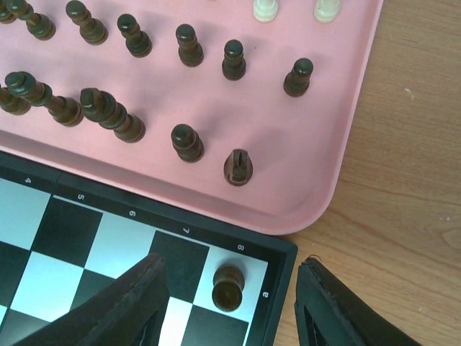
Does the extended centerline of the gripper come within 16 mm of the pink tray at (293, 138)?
No.

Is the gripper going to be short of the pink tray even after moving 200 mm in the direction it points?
No.

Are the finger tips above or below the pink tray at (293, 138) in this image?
Below.

